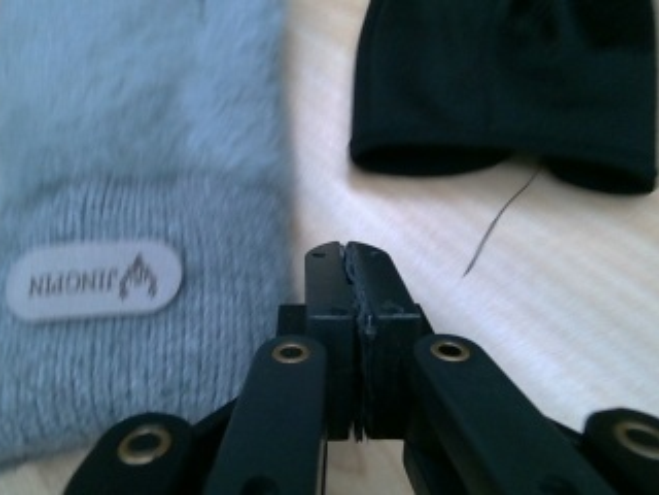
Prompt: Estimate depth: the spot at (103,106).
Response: Maybe 149 mm.

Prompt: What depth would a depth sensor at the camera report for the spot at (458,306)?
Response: Approximately 129 mm.

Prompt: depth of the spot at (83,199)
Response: Roughly 134 mm.

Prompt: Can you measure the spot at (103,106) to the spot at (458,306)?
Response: Close to 133 mm.

